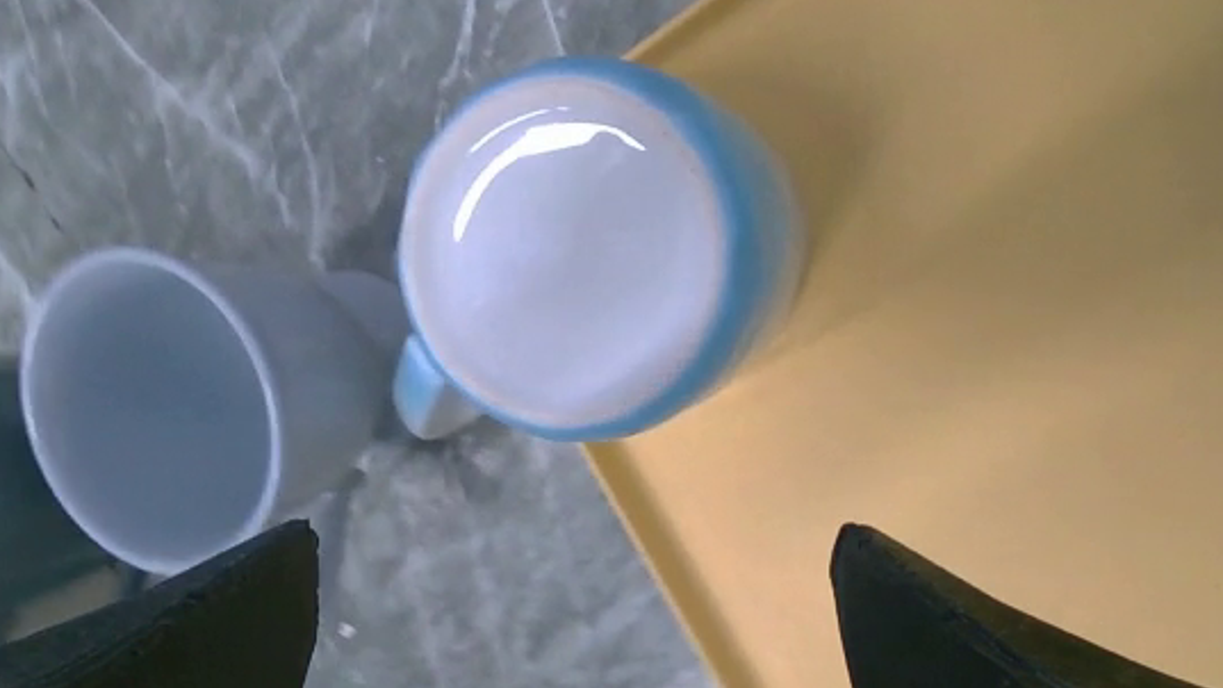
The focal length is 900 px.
proximity winner the mat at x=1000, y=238 vs the blue mug: The blue mug.
estimated 3D distance, the mat to the blue mug at x=591, y=249: 12.3 centimeters.
width (the blue mug): 8.1 centimeters.
